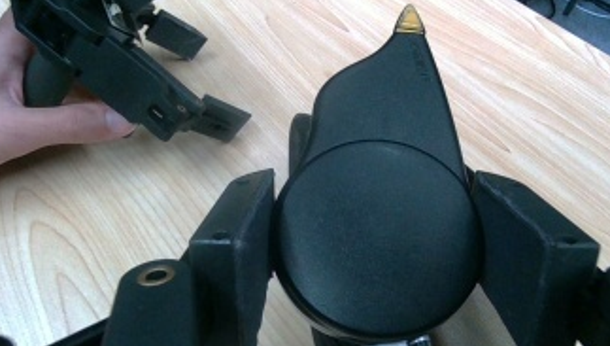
(1) Could you estimate how far the surface at (321, 208) is from the camera? Answer in inches. No need to be exact. Write numbers in words.
Solution: four inches
(2) Looking at this photo, would you say the surface at (288, 65) is nearer to the camera than the surface at (153, 233)? (Y/N)
Solution: N
(3) What's the range from the camera to the surface at (354, 142)? Answer in inches. No need to be exact. Write numbers in words.
Solution: four inches
(4) Find the difference in distance from the camera, the surface at (170, 8) versus the surface at (133, 231). Answer in inches. No need to be exact. Write numbers in words.
Solution: five inches
